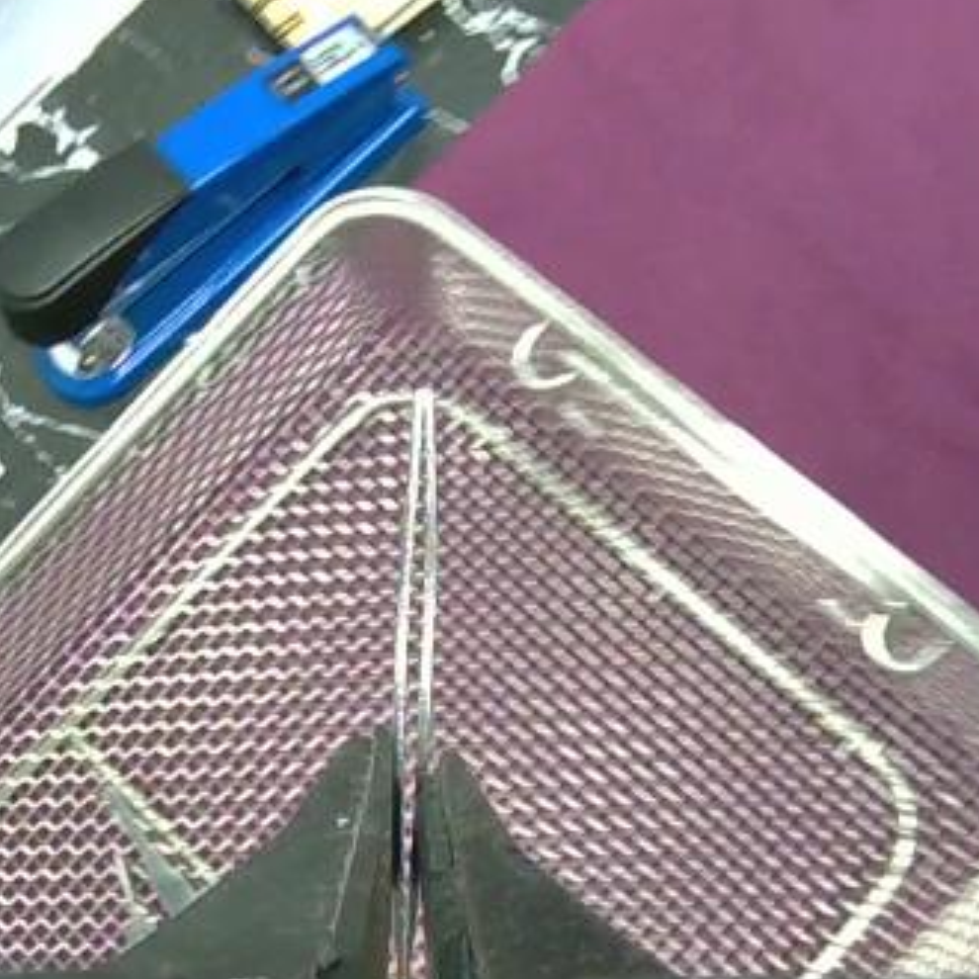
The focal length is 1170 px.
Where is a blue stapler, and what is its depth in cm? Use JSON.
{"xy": [129, 259], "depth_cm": 33.7}
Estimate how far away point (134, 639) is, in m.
0.359
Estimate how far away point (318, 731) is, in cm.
34.6
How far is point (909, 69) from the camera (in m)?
0.366
